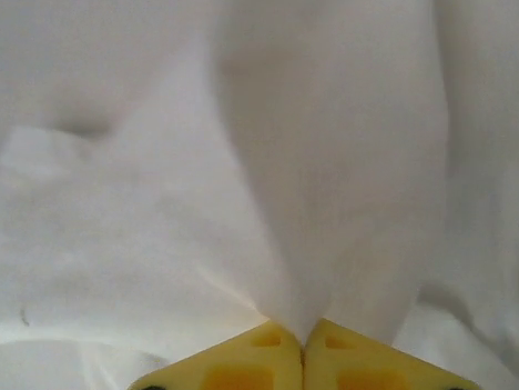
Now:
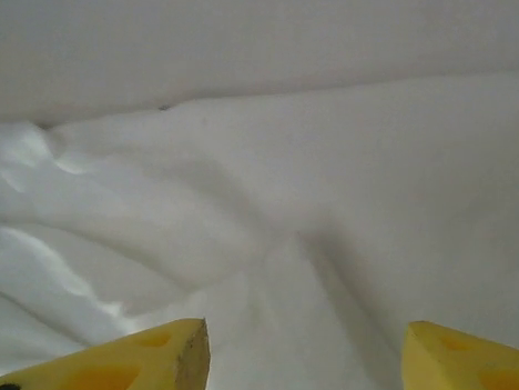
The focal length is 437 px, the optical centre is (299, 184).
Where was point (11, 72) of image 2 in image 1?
out of view
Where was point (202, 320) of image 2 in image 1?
on the gripper
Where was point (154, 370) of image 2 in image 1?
on the gripper
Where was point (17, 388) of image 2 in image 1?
on the gripper
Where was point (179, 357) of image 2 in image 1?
on the gripper
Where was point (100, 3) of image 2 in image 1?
out of view
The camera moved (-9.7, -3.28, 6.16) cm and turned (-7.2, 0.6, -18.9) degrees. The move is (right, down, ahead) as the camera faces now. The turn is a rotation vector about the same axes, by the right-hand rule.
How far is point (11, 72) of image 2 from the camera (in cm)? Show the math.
In image 1: out of view, so can't triangulate
Depth by eye ≈ 26.3 cm
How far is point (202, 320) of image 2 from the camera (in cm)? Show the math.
In image 1: it moves with the camera, so can't triangulate
Depth by eye ≈ 9.1 cm
